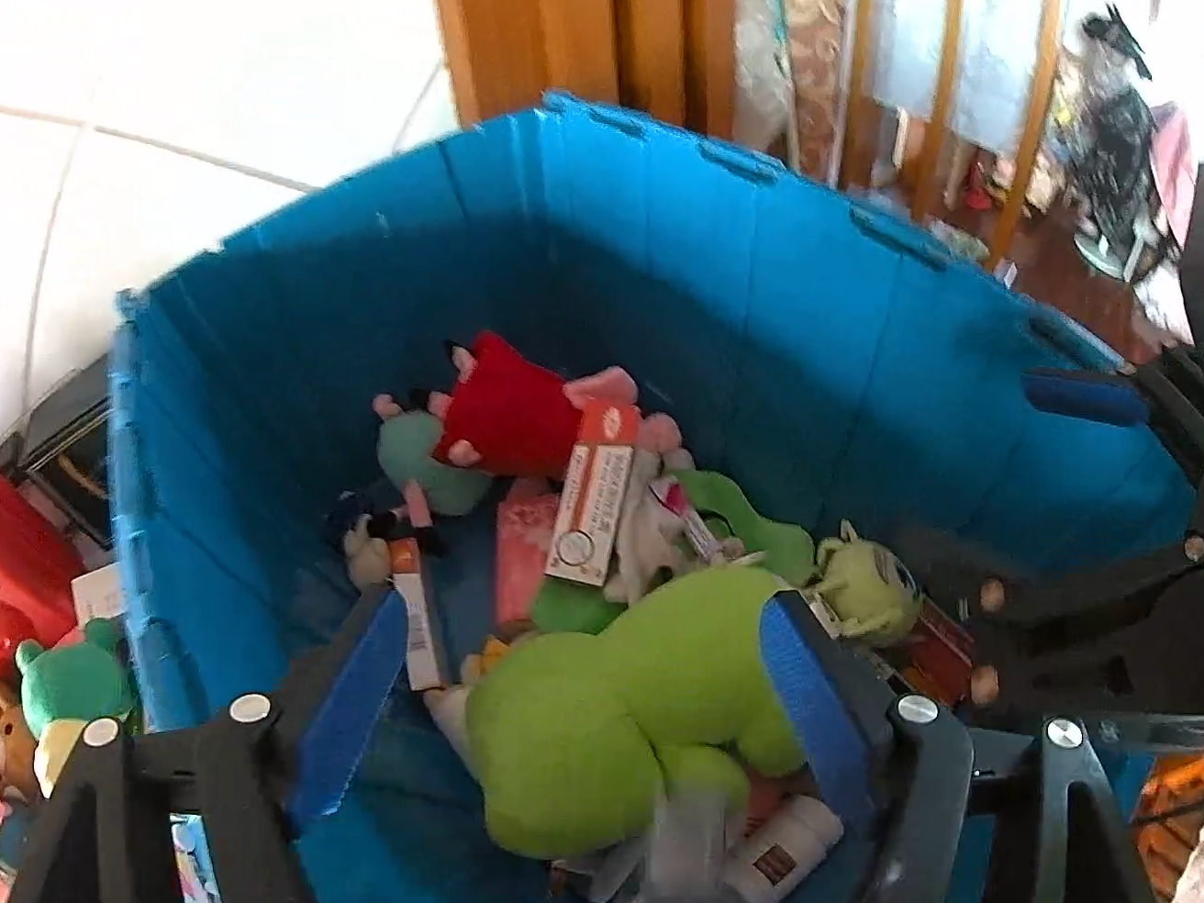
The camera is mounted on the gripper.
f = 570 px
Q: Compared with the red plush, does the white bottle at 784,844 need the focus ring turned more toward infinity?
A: no
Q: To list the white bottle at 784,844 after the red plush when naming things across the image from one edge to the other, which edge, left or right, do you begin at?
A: left
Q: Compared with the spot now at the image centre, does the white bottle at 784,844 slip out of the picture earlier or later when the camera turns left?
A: earlier
